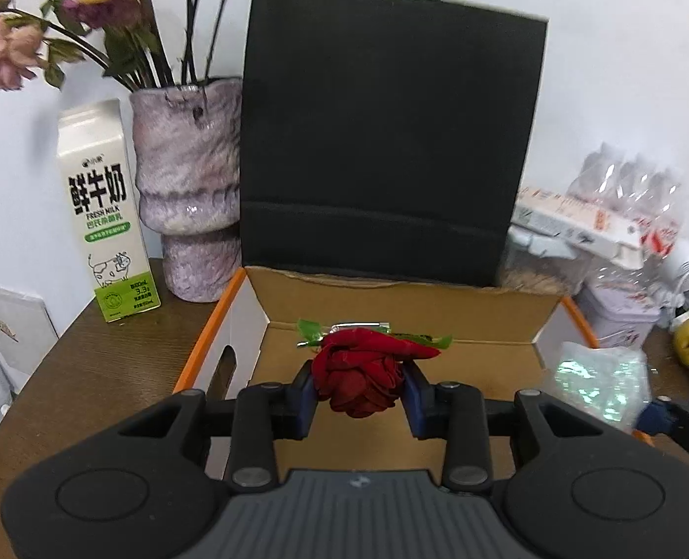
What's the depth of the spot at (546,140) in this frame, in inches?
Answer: about 14.5 in
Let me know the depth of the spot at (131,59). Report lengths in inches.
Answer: about 10.1 in
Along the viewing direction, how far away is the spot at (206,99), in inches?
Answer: about 10.9 in
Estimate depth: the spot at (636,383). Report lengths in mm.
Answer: about 123 mm
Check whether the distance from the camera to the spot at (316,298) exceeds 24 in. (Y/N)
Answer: N
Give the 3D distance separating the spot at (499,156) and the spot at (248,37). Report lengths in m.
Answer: about 0.236 m
